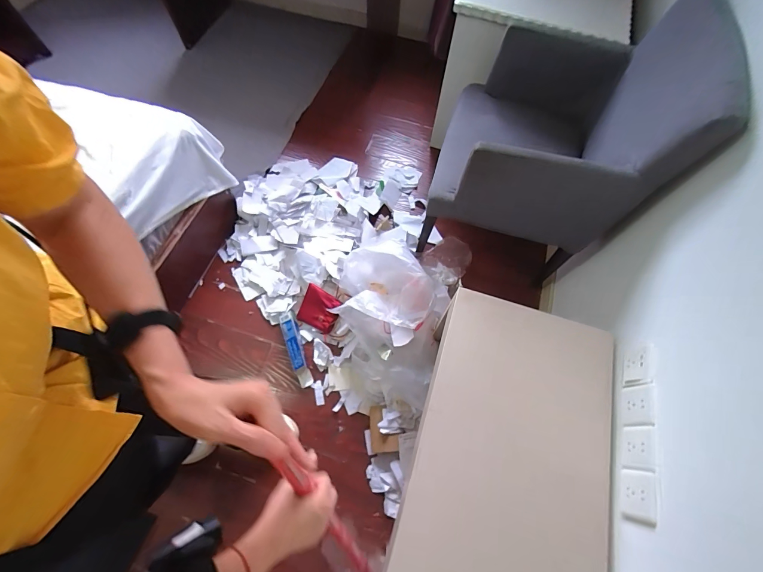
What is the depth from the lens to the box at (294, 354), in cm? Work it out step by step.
Opposite edges: (285, 314), (307, 387)
True size across the line of sight ~ 28.9 cm
Size in pixels = sqrt((307 - 285)**2 + (387 - 314)**2) = 76 px
Focal length ~ 330 px
Depth = focal length * true size / size in pixels = 330 * 28.9 / 76 = 125.5 cm
